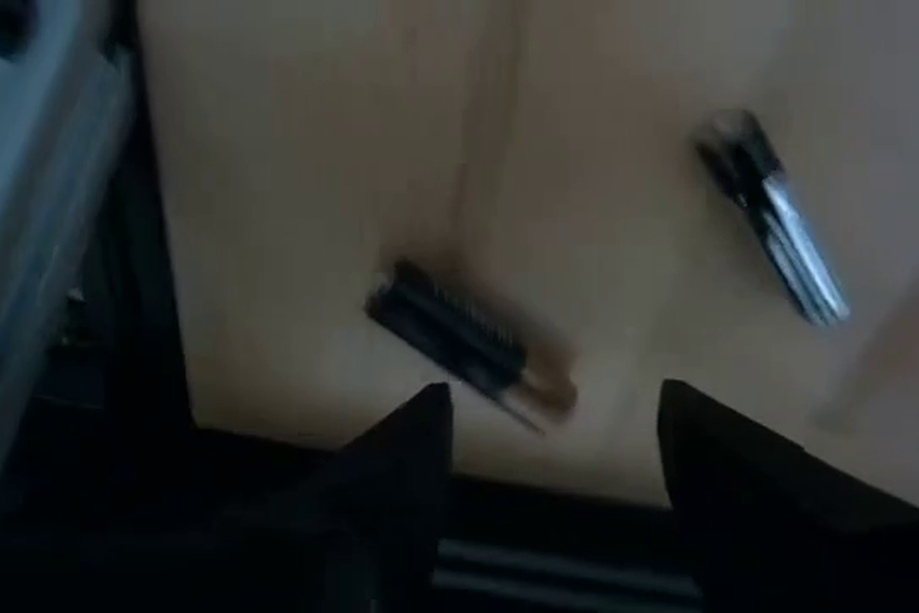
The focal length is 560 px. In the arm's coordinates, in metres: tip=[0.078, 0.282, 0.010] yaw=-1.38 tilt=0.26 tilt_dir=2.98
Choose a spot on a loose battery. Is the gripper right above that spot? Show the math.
Loose battery: pixel (468, 346)
Where the gripper would land: (547, 361)
Gap right in the picture ≈ -0.017 m
Gap up in the picture ≈ 0.004 m
Picture right, in the arm's axes = (cos(yaw), sin(yaw)) = (cos(-1.38), sin(-1.38)) = (0.190, -0.982)
Picture up, in the arm's axes = (-sin(yaw), cos(yaw)) = (0.982, 0.190)
Move = gap right * picture right + gap up * picture up = -0.017 * (0.190, -0.982) + 0.004 * (0.982, 0.190) = (0.001, 0.017) m
New position = tip + move = (0.078, 0.282) + (0.001, 0.017) = (0.079, 0.299) m
Distance to move = sqrt(0.001^2 + 0.017^2) = 0.017 m
Lined up (within 0.02 m)? 0.017 < 0.02, so yes
